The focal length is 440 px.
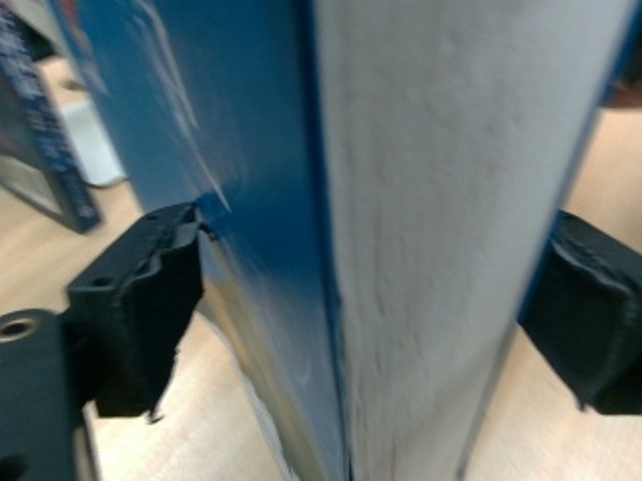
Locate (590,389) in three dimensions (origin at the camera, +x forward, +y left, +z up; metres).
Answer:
(0.074, -0.046, -0.026)

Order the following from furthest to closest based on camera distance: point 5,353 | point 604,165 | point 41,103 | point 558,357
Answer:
point 604,165 > point 41,103 > point 558,357 > point 5,353

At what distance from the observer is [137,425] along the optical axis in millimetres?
171

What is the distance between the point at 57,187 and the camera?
23.4 cm

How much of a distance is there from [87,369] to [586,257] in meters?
0.085

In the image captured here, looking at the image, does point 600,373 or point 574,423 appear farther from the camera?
point 574,423

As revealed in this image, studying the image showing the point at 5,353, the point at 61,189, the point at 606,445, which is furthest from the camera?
the point at 61,189

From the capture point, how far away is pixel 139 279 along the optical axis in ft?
0.236

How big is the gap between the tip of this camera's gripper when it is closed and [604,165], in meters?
0.241

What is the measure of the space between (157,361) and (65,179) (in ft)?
0.644

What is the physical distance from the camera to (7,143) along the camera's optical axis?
24.0 centimetres

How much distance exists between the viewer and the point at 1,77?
0.197 meters

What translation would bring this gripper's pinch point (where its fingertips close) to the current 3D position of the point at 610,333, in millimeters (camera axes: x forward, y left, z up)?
(-43, -36, -13)

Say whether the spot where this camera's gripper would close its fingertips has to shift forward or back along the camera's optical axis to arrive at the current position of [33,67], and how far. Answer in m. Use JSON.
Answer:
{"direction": "forward", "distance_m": 0.088}

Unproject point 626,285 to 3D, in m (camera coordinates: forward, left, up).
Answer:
(0.067, -0.048, -0.007)

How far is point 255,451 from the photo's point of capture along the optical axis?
0.162m

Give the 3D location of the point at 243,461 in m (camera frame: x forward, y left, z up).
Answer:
(0.159, 0.028, -0.081)

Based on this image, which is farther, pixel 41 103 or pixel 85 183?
pixel 85 183

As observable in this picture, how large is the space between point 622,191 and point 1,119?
0.348 meters

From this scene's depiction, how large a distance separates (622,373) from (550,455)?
0.344 feet

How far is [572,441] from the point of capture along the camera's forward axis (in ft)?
0.516

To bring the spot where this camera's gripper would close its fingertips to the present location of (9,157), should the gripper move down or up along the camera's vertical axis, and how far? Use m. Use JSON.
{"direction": "up", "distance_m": 0.050}

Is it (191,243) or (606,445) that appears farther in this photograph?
(606,445)

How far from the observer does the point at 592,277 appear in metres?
0.070

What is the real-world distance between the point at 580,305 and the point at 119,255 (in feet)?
0.266

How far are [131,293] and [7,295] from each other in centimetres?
20.4

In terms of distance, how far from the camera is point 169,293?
0.081 metres
